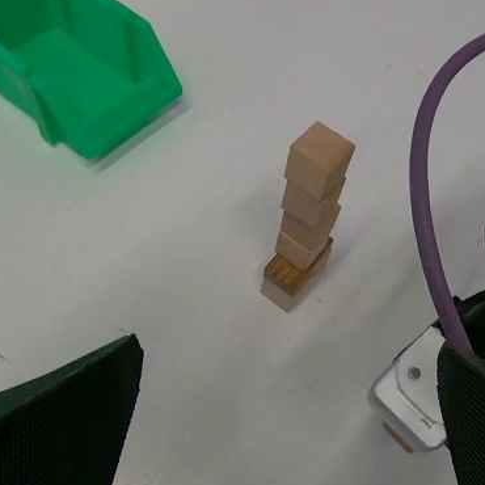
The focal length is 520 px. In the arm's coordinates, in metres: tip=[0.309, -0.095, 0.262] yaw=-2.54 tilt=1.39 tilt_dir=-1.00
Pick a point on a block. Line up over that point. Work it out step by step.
Block: pixel (321, 152)
Going straight down, the gripper lands at: (240, 479)
Gap right in the picture: about 0.028 m
Gap up in the picture: about 0.163 m
Picture right, in the arm's axes = (cos(yaw), sin(yaw)) = (cos(-2.54), sin(-2.54)) = (-0.824, -0.566)
Picture up, in the arm's axes = (-sin(yaw), cos(yaw)) = (0.566, -0.824)
Move = gap right * picture right + gap up * picture up = 0.028 * (-0.824, -0.566) + 0.163 * (0.566, -0.824) = (0.069, -0.150) m
Goal = tip + move = (0.309, -0.095) + (0.069, -0.150) = (0.378, -0.245) m
Length of the move = sqrt(0.069^2 + (-0.150)^2) = 0.165 m
Already lined up (within 0.02 m)? 0.165 >= 0.02, so no
